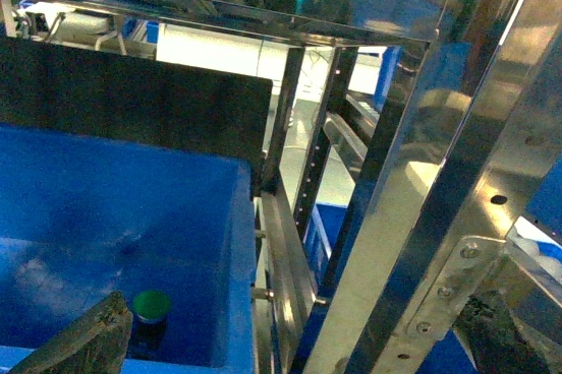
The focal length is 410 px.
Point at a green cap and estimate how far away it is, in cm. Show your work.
Position in the image: (153, 304)
Edges: (132, 304), (170, 304)
Apparent size = 170 - 132 = 38 px
True size ≈ 3.7 cm
Depth = focal length × true size / apparent size = 410 × 3.7 / 38 = 39.9 cm
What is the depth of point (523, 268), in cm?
31.3
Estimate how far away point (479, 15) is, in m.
0.20
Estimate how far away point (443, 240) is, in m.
0.33
